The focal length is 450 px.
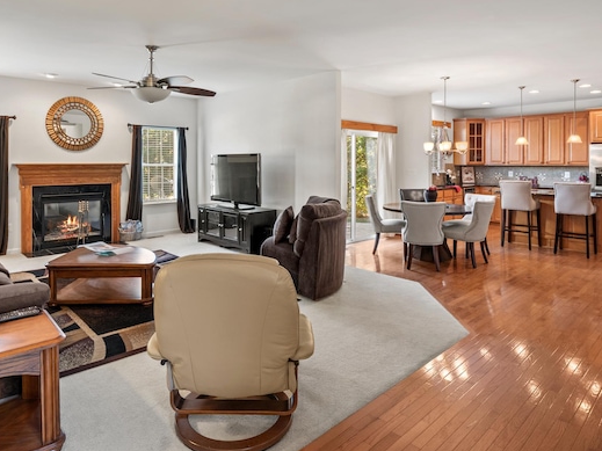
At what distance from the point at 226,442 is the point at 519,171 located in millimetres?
9894

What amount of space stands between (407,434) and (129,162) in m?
7.00

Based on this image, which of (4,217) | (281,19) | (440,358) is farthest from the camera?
(4,217)

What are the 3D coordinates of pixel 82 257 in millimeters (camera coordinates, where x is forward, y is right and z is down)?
(4485, -2192, 326)

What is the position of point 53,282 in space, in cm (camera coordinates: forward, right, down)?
(425, -236, 54)

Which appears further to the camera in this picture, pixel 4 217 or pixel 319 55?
pixel 4 217

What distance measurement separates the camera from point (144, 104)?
807 centimetres

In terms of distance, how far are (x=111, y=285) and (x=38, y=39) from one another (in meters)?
2.69

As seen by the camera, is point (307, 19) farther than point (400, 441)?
Yes

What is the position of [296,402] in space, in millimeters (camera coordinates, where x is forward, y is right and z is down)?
(2326, -25, 904)

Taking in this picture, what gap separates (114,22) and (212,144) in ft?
14.9

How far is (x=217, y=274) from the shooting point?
203cm

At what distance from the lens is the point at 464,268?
605cm

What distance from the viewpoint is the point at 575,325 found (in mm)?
3964

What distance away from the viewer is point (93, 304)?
14.2 feet

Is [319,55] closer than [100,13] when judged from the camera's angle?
No

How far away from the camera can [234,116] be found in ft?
26.3

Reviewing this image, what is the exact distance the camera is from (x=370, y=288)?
5.06 metres

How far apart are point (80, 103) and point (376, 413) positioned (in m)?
6.89

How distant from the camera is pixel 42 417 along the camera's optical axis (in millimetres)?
2090

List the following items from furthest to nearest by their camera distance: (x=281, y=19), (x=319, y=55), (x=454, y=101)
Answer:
(x=454, y=101), (x=319, y=55), (x=281, y=19)

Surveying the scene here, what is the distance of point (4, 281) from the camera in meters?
3.29

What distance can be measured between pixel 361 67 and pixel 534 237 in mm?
4085
